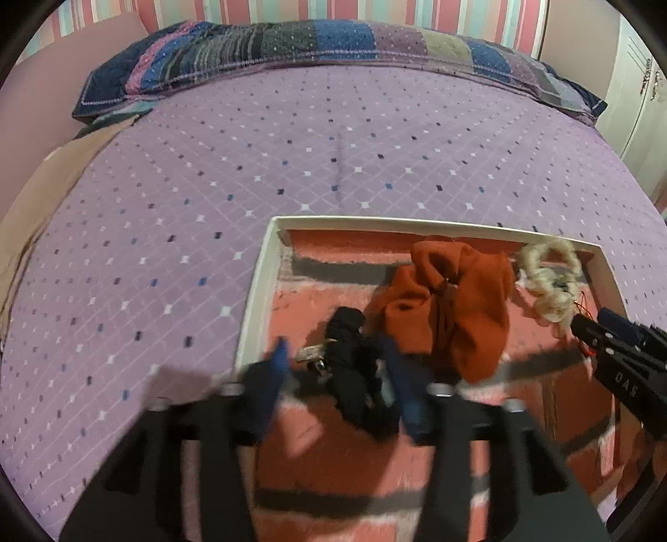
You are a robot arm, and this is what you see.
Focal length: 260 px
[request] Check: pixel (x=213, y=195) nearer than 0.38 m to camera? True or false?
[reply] true
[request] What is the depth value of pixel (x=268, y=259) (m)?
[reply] 0.162 m.
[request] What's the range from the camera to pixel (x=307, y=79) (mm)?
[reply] Close to 466 mm.
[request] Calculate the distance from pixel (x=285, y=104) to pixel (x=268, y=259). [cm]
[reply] roughly 35.5 cm
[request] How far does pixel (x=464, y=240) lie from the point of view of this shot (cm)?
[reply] Close to 17.9 cm.
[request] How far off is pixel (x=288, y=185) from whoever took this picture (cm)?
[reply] Roughly 24.5 cm.
